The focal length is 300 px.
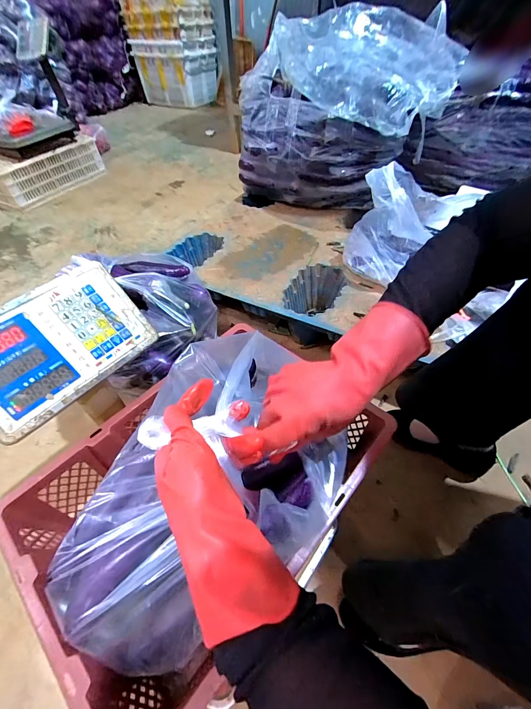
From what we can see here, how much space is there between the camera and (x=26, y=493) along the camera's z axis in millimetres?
417

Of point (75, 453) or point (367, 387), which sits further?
point (75, 453)

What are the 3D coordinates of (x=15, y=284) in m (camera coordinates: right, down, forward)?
(-0.892, -0.247, 1.074)

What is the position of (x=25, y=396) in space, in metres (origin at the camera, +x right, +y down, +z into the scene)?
(-0.308, 0.055, 0.384)

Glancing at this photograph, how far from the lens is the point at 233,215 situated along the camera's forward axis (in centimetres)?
108.4

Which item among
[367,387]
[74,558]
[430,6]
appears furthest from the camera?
[430,6]

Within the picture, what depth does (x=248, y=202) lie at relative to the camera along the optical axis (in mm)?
1154

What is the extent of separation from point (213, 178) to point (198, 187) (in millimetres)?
136

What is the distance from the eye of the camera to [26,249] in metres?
1.200

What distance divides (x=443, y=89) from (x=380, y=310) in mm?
1048

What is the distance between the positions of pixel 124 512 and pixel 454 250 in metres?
0.444

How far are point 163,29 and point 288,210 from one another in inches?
74.49

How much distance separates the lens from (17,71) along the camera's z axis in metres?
1.780

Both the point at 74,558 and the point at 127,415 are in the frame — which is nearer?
the point at 74,558

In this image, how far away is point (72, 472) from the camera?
1.496 ft

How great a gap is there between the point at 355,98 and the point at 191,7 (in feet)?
6.288

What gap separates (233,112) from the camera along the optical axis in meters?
1.711

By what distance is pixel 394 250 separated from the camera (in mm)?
781

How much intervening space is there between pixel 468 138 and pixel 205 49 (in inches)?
84.05

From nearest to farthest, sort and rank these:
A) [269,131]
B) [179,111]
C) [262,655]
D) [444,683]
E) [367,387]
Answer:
[262,655], [367,387], [444,683], [269,131], [179,111]

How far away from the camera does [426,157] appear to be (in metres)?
1.005

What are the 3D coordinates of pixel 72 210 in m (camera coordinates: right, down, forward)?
(-0.904, -0.672, 1.415)

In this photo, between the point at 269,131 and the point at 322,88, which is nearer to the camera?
the point at 322,88
